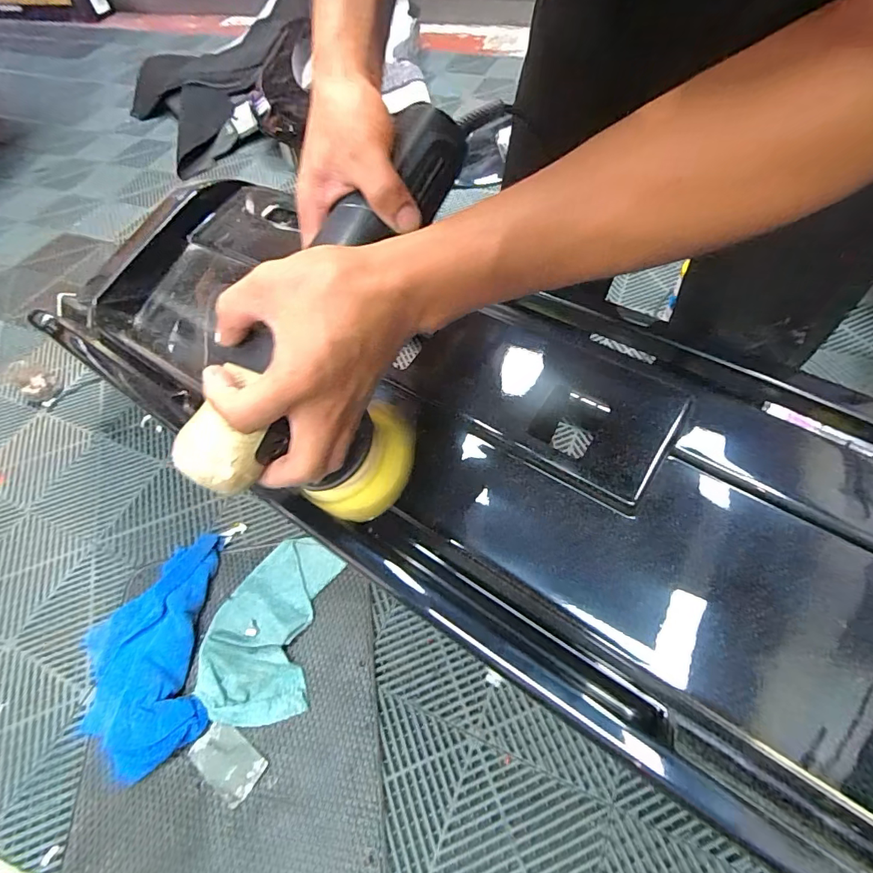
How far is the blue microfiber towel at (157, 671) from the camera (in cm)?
76.7
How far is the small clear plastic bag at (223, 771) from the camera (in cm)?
69.1
